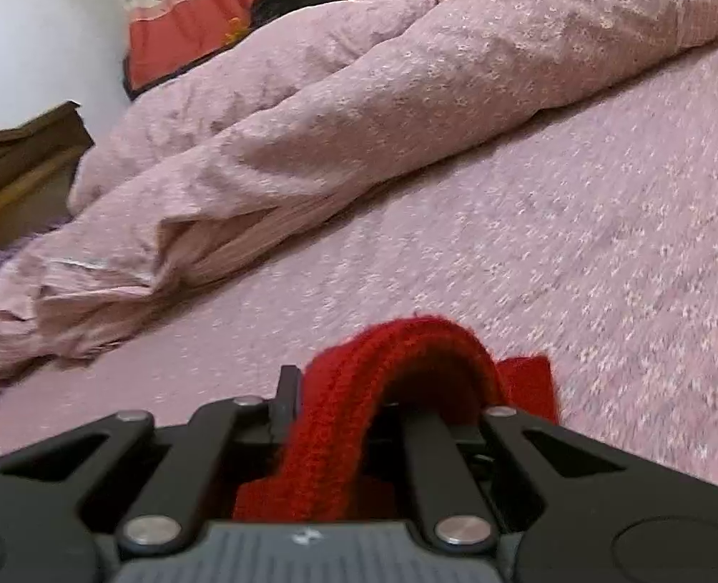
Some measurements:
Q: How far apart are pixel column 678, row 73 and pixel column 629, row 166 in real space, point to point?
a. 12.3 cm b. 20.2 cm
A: b
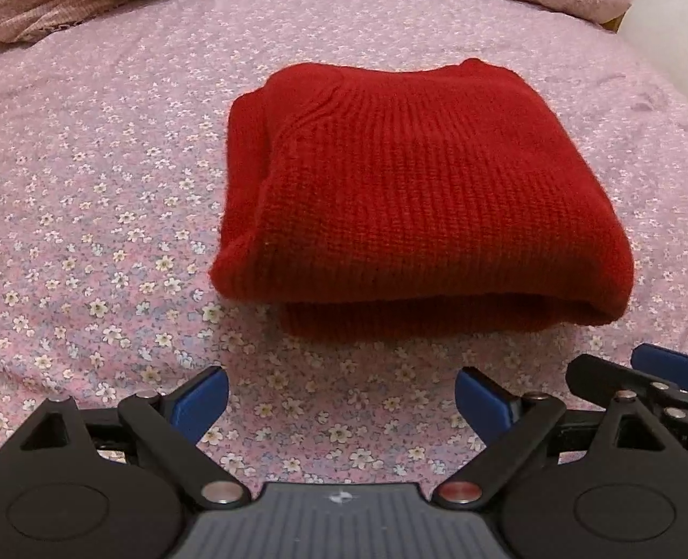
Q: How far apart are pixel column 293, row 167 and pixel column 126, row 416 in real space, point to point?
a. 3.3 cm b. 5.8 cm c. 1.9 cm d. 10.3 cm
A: d
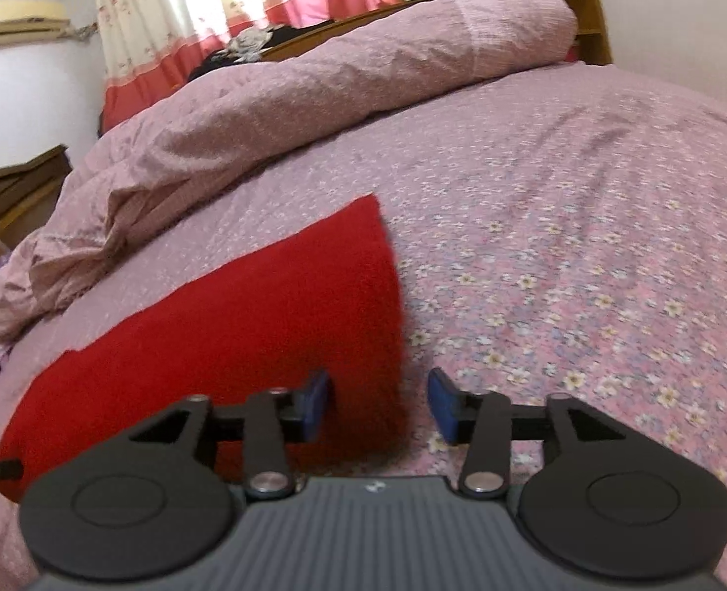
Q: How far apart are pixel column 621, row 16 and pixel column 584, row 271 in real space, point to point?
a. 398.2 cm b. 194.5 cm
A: b
